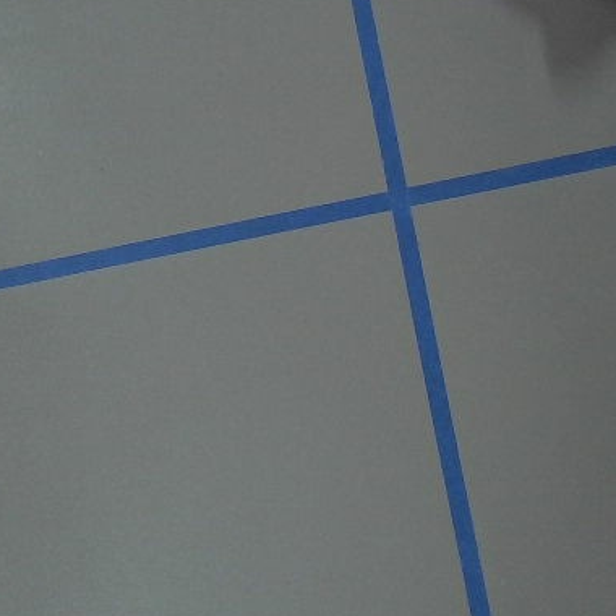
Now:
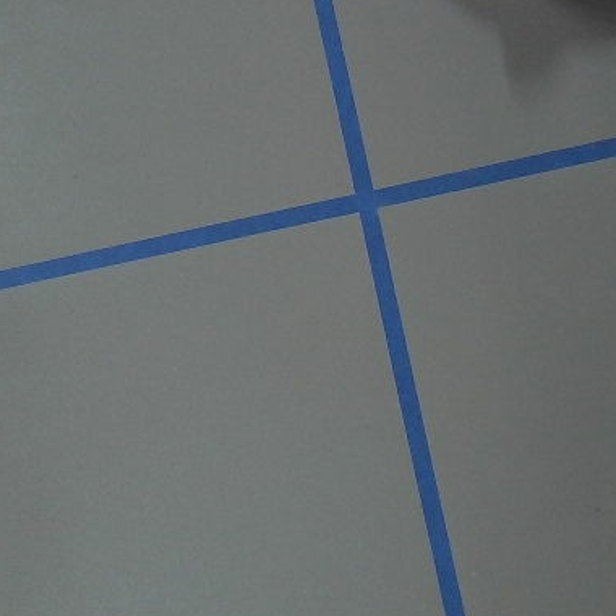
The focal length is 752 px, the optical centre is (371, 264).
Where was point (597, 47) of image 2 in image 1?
out of view
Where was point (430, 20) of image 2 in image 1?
[468, 12]
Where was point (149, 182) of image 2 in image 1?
[177, 176]
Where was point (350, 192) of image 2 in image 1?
[383, 189]
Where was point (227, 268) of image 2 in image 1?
[256, 265]
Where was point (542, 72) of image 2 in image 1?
[584, 67]
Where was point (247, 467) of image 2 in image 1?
[273, 468]
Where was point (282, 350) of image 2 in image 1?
[311, 350]
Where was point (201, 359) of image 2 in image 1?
[228, 357]
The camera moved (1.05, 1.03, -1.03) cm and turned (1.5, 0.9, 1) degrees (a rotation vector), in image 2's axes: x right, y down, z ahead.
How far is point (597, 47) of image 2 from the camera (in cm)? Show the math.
Match in image 1: out of view, so can't triangulate
Depth ≈ 41.2 cm
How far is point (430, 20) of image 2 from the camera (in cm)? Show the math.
Match in image 1: (468, 12)
Lens distortion: small
Without the rotation = (468, 12) rotated by (-1.5, -0.9, -1) degrees = (451, 33)
Disparity in x = 451 − 430 = 21 px
Pixels from centre = 451 − 371 = 80 px
Depth = (focal length × move right − pixels from centre × move ahead) ÷ disparity = (752 × 1.05 − 80 × (-1.03)) ÷ 21 = (789.6 − (-82.4)) ÷ 21 = 872 ÷ 21 = 41.5 cm
